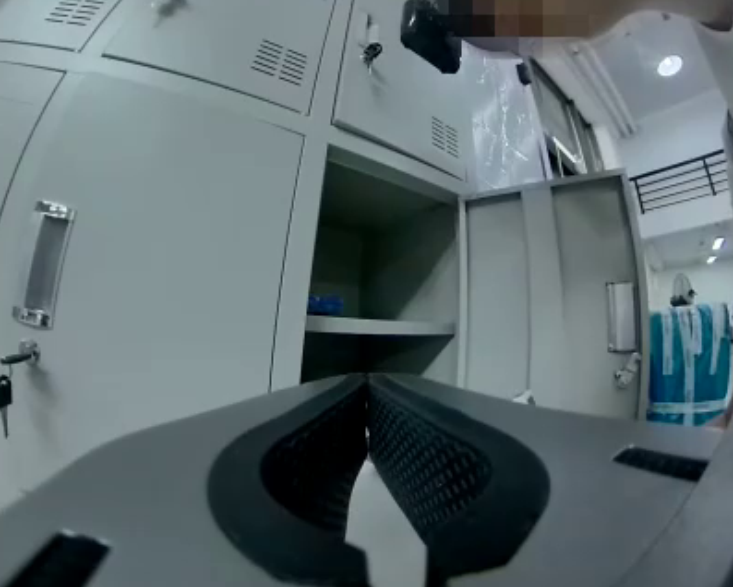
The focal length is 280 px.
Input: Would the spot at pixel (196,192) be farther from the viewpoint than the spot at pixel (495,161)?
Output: No.
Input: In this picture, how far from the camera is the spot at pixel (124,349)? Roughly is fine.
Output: ~0.20 m.
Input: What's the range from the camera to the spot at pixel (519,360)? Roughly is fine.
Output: ~0.37 m.
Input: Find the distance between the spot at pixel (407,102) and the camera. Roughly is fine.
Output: ~0.37 m.
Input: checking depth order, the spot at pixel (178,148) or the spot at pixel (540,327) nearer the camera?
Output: The spot at pixel (178,148).
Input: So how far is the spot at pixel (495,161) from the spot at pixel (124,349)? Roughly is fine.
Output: ~0.75 m.
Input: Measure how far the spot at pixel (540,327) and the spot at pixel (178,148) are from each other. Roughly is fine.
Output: ~0.48 m.
